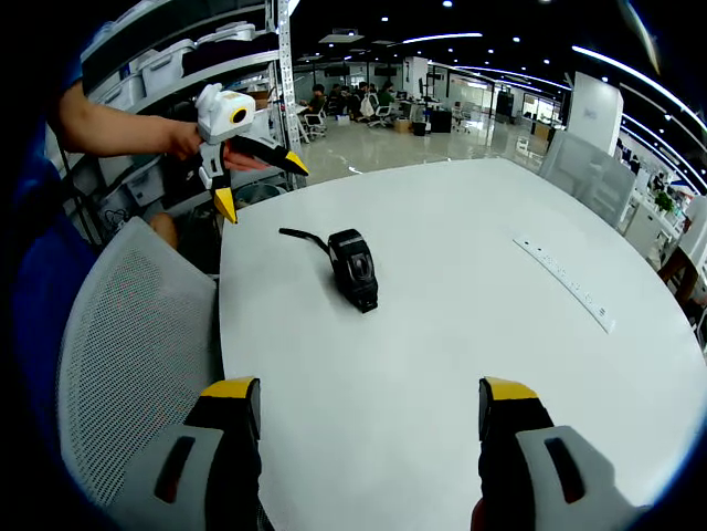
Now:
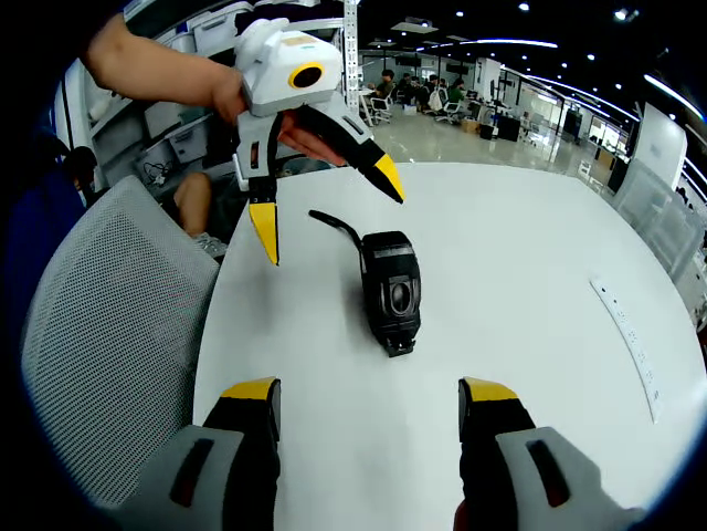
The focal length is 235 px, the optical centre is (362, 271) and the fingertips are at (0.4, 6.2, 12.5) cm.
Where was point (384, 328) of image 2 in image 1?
[355, 291]
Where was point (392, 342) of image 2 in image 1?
[362, 301]
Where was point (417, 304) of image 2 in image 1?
[372, 272]
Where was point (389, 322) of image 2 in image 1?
[357, 286]
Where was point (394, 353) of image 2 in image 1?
[365, 309]
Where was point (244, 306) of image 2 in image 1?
[249, 307]
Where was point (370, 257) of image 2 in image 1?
[337, 247]
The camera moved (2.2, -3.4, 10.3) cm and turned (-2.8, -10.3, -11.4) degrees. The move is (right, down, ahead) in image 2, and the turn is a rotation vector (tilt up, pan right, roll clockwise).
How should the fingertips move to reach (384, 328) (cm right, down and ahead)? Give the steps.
In image 1: (355, 291)
Lens distortion: small
Corrected for the turn = (355, 291) rotated by (2.8, 10.3, 11.4) degrees = (394, 282)
Parallax in y = 282 − 328 = -46 px
Pixels from centre = 282 − 271 = 11 px
Depth = (focal length × move down − pixels from centre × move ahead) / parallax = (235 × (-3.4) − 11 × 10.3) / (-46) = (-799 − 113.3) / (-46) = -912.3 / (-46) = 19.8 cm
Right of the camera ≈ 2.0 cm
Down from the camera ≈ 4.9 cm
Offset = (right, down, depth) − fingertips = (2.0, 4.9, 19.8) − (0.4, 6.2, 12.5) = (1.6, -1.3, 7.3) cm
Between the fingers? no
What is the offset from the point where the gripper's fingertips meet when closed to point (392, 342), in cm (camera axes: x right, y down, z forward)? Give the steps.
In image 1: (362, 301)
Lens distortion: small
Corrected for the turn = (362, 301) rotated by (2.8, 10.3, 11.4) degrees = (399, 293)
Parallax in y = 293 − 342 = -49 px
Pixels from centre = 293 − 271 = 22 px
Depth = (focal length × move down − pixels from centre × move ahead) / parallax = (235 × (-3.4) − 22 × 10.3) / (-49) = (-799 − 226.6) / (-49) = -1025.6 / (-49) = 20.9 cm
Right of the camera ≈ 2.8 cm
Down from the camera ≈ 6.6 cm
Offset = (right, down, depth) − fingertips = (2.8, 6.6, 20.9) − (0.4, 6.2, 12.5) = (2.4, 0.4, 8.4) cm
Between the fingers? no
